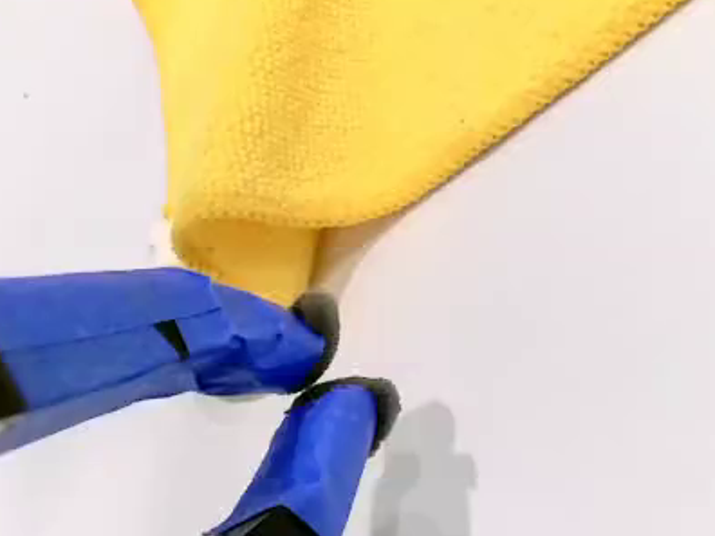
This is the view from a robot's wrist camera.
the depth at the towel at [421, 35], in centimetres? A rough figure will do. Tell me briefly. The camera sees the towel at [421, 35] at a depth of 18 centimetres.
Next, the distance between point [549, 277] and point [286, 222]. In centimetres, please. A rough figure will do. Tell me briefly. The distance from point [549, 277] to point [286, 222] is 6 centimetres.
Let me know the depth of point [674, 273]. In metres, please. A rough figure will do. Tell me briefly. In camera coordinates, point [674, 273] has a depth of 0.13 metres.
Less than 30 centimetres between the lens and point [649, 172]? Yes
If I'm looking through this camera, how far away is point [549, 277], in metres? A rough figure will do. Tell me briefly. Point [549, 277] lies at roughly 0.15 metres from the camera.
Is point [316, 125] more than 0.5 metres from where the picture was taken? No
